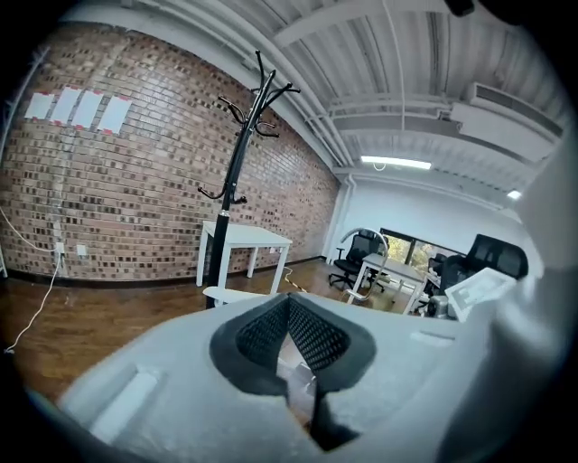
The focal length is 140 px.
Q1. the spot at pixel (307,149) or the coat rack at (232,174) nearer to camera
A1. the coat rack at (232,174)

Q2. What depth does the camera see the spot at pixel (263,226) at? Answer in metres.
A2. 2.00 meters

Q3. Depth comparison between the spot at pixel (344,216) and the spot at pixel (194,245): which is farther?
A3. the spot at pixel (344,216)

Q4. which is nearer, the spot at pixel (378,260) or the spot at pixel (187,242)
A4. the spot at pixel (187,242)

